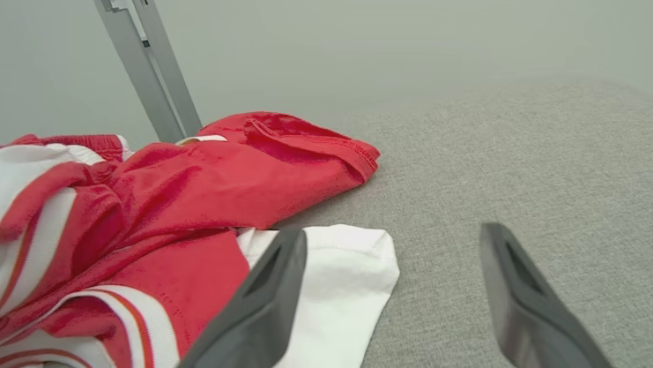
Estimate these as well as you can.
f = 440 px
Input: Tell me how far into the scene point (252,195) sits, measured from the camera. Answer in inches.
Output: 11 inches
Input: Tell me how far into the scene the garment located at (236,178) sits, measured from the camera. Answer in inches.
Output: 11 inches
Input: Tell me how far into the scene point (500,59) sits, measured from the camera. Answer in inches.
Output: 29 inches
Input: Tell me how far into the scene point (537,7) sits, measured from the camera. Answer in inches.
Output: 28 inches
Input: Tell me how far into the scene point (20,125) sits, measured from the camera. Answer in inches.
Output: 30 inches
Input: Tell me how far into the scene point (379,131) sits, measured from the camera. Answer in inches.
Output: 16 inches
Input: Distance of point (579,179) from the lens (inches)?
Output: 11 inches
